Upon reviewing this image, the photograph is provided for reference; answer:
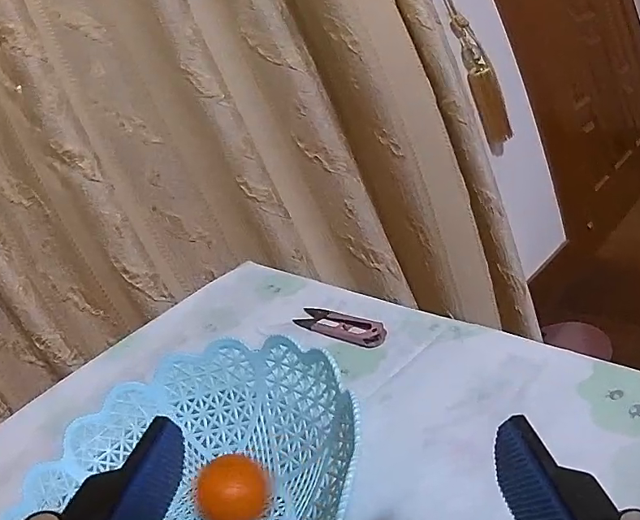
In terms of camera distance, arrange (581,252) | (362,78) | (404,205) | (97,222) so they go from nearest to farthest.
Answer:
(97,222) → (362,78) → (404,205) → (581,252)

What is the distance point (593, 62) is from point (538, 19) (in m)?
0.355

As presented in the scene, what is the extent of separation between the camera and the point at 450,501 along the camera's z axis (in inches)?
7.64

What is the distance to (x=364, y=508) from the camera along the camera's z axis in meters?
0.211

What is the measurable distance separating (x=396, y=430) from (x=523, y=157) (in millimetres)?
1224

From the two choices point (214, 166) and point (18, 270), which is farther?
point (214, 166)

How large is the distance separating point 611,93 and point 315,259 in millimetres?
1437

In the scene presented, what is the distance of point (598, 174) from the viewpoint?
153.7 cm

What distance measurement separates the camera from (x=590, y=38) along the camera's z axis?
1457mm

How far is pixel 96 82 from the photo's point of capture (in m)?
0.690

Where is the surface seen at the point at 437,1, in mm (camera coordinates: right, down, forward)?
(272, -619, 1054)

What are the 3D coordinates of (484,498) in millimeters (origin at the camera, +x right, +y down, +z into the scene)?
(70, 101, 188)

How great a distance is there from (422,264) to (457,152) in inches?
8.86

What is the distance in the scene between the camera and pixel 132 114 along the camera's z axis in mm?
731

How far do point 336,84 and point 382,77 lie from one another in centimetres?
8.3

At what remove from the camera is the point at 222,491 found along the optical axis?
218 millimetres

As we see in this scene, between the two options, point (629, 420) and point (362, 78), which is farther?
point (362, 78)

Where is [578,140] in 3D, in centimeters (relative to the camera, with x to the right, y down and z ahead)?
(83.8, -40.4, 144.7)

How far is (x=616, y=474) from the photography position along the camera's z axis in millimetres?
164

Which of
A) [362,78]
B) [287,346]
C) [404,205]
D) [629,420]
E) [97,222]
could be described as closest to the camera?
[629,420]

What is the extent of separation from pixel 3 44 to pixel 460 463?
2.289ft

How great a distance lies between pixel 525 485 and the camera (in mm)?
90

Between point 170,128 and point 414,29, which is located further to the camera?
point 414,29
